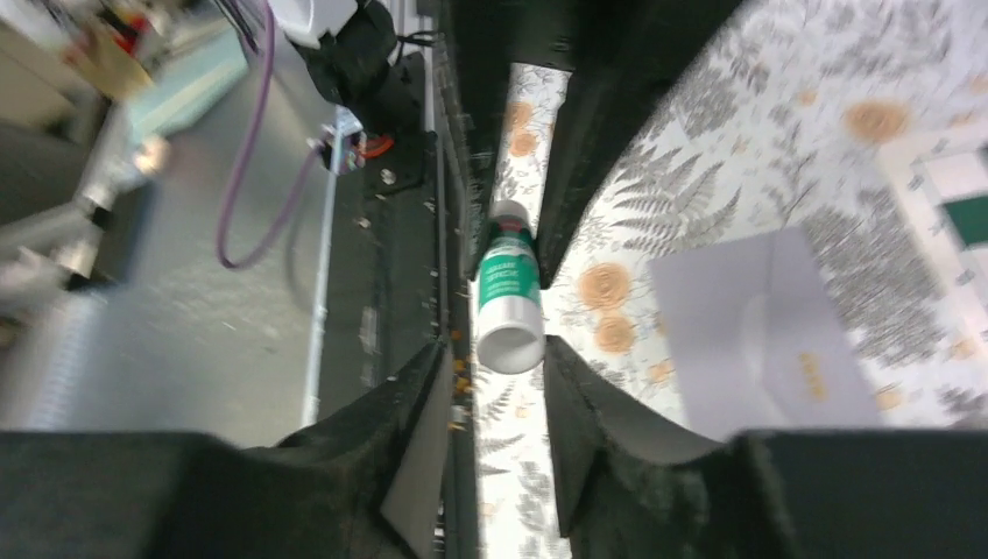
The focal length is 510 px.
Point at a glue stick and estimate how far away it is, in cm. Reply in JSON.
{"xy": [509, 313], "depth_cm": 13.6}
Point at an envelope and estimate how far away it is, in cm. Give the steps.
Pixel: (763, 352)
Opposite edges: (675, 364), (840, 323)
Apparent size = √((840 − 675)² + (364 − 323)²) = 170 px
Actual size ≈ 10.8 cm
Distance from the camera = focal length × actual size ÷ apparent size = 510 × 10.8 ÷ 170 = 32.4 cm
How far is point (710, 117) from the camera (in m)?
0.430
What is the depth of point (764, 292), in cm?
35.2
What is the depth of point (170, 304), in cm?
57.2
